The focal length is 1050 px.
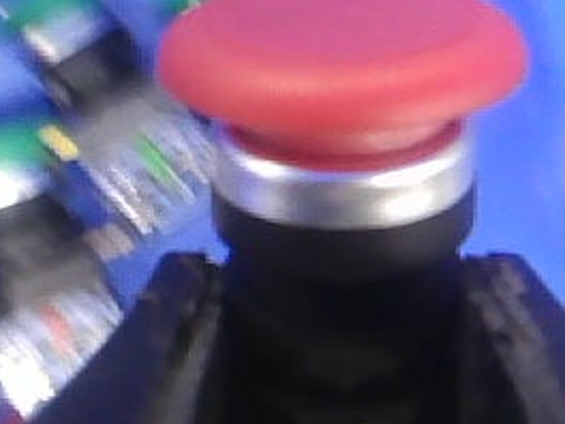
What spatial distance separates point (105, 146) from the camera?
295mm

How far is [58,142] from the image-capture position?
29.3 centimetres

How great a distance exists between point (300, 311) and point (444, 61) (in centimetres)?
2.9

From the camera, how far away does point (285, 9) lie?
10.4 cm

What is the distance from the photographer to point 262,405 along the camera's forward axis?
0.111m

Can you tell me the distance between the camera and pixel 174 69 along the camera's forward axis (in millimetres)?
98

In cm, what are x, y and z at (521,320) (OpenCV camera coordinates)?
(2.3, 1.0, 10.0)

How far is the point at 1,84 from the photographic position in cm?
31.4

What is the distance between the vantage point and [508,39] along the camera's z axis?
99 millimetres

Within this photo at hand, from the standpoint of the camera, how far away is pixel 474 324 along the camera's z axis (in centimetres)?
10.6

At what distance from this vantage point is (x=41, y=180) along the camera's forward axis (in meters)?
0.293

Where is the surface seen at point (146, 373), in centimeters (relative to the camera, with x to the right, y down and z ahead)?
(-1.1, 1.3, 9.1)

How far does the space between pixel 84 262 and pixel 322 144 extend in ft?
0.688

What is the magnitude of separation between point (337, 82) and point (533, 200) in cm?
13.2

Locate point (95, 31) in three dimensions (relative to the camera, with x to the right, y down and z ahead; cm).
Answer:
(-5.2, -5.1, 29.3)

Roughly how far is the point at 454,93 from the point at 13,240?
0.214m
